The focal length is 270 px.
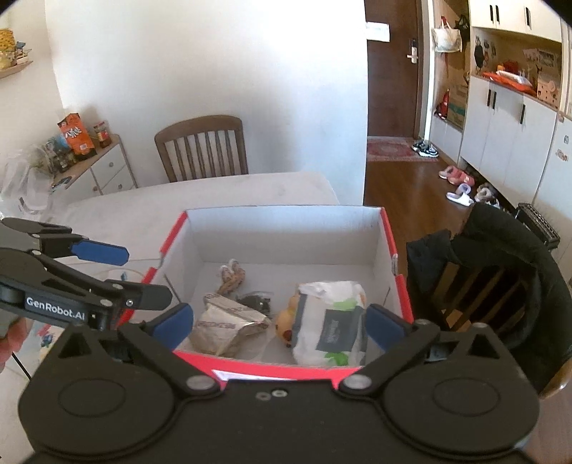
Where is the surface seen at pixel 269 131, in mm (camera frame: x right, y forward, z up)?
(-58, 1225, 550)

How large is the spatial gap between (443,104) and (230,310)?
112.79 inches

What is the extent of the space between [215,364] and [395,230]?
64.04 inches

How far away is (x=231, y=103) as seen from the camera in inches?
44.32

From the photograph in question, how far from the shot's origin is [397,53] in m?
2.086

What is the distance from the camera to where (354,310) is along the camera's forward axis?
0.255m

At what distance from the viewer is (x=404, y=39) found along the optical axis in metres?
1.962

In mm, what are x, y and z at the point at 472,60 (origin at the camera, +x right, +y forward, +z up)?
(1641, 1414, 1572)

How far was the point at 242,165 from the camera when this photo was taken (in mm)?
1269

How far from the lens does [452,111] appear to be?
76.98 inches

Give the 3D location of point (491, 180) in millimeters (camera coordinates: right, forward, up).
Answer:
(1703, 1605, 513)

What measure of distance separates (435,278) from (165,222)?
70.5cm

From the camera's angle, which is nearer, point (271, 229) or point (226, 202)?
point (271, 229)

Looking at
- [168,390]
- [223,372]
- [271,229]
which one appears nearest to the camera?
[168,390]

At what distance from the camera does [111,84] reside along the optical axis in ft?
3.202

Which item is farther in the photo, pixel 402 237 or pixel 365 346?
pixel 402 237

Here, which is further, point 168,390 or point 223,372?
point 223,372

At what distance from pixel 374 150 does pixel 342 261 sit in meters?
2.523

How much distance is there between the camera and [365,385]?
5.4 centimetres

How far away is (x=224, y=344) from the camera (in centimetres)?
28.3

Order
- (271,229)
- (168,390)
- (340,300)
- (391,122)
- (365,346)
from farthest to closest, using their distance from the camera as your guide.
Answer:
(391,122) → (271,229) → (340,300) → (365,346) → (168,390)

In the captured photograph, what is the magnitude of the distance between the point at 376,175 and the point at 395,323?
229.8 centimetres

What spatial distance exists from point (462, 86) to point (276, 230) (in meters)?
2.525
